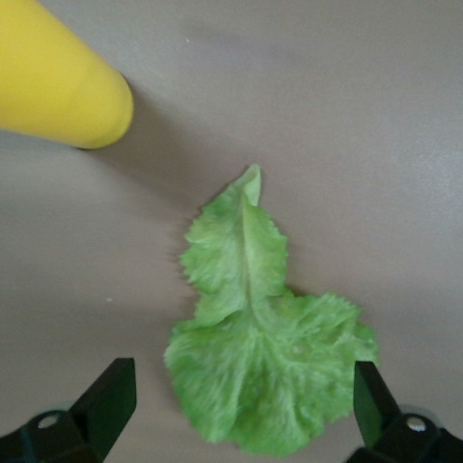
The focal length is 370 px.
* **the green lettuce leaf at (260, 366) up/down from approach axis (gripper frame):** 2.2 centimeters down
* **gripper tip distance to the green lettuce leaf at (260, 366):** 5.2 centimeters
